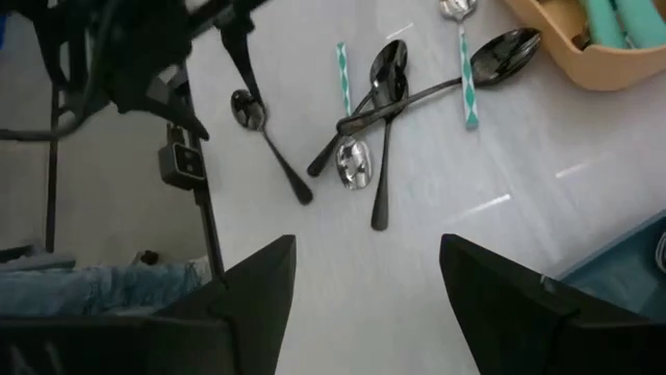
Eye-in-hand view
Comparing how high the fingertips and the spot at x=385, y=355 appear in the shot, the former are higher.
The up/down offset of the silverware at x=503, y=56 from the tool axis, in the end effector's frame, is 0.061 m up.
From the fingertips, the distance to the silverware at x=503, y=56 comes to 0.279 m.
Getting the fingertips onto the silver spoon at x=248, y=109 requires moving 0.115 m left, 0.002 m up and 0.319 m forward.
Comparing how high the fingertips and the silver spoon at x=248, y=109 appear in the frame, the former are lower.
